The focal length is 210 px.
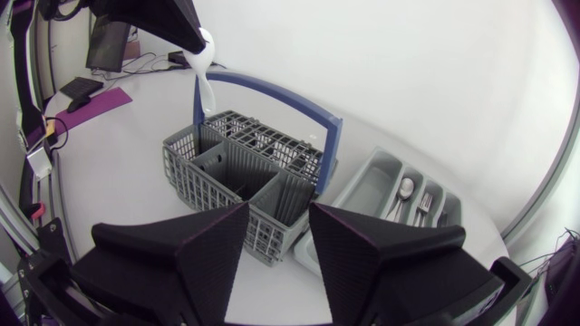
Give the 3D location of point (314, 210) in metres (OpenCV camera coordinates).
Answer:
(0.019, 0.034, 0.117)

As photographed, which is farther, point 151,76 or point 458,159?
point 151,76

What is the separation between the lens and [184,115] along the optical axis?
56.2cm

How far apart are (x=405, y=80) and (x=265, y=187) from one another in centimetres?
64.0

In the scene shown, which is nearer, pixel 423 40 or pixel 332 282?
pixel 332 282

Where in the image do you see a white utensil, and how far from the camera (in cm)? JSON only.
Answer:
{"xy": [203, 67], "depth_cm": 14.0}

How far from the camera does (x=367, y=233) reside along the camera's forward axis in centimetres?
6.2

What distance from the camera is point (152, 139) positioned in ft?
1.46

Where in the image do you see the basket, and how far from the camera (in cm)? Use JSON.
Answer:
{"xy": [241, 177], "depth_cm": 30.9}

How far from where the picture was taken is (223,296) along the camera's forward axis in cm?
8.1

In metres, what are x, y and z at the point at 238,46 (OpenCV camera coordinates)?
(-0.219, -0.543, 0.941)

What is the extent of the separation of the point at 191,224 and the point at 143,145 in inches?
18.33

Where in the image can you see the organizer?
(363, 177)

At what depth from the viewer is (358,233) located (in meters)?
0.06

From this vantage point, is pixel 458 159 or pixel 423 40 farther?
pixel 458 159

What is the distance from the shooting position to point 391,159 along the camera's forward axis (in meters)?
0.46

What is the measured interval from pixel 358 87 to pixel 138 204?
0.76 m

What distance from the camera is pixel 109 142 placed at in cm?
40.1

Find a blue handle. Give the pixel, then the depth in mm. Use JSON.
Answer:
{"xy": [273, 90], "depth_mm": 207}

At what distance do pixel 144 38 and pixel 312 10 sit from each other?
6.130 ft

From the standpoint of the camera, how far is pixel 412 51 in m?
0.53
